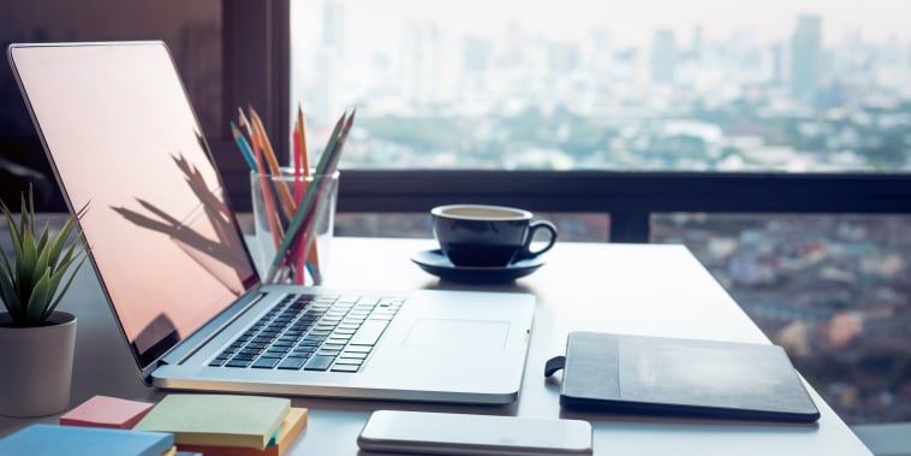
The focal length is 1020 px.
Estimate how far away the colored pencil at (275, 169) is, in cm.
115.6
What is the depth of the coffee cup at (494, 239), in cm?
122.3
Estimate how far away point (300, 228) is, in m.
1.13
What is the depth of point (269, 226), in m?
1.15
